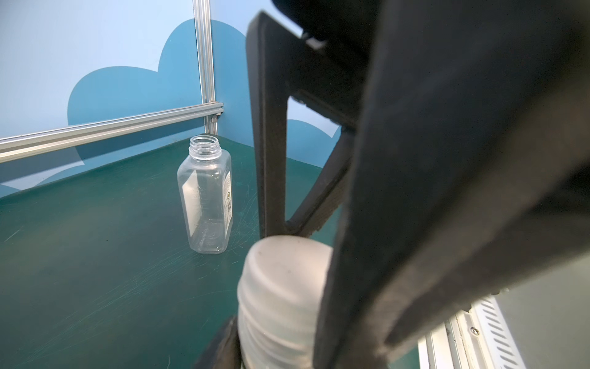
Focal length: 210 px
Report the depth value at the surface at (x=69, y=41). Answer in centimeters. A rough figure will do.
Around 40 cm
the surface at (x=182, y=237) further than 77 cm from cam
No
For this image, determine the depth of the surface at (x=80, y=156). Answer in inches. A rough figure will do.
Around 17 in
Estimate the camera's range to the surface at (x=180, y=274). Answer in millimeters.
Around 285 mm
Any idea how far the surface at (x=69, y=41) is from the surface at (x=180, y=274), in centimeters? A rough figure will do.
Around 48 cm
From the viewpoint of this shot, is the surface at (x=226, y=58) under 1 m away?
Yes
